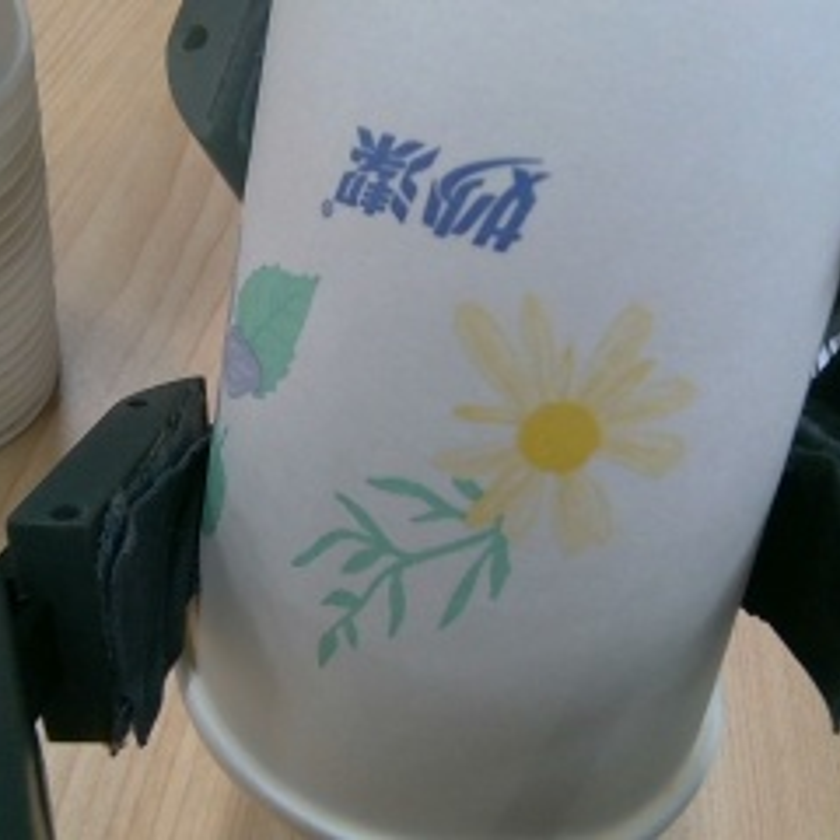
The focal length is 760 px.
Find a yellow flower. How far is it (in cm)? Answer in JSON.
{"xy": [572, 414], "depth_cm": 6.5}
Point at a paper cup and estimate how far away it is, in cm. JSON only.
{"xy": [551, 208], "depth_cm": 6.0}
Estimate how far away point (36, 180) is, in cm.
15.1
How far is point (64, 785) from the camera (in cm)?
15.6
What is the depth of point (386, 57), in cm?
6.0
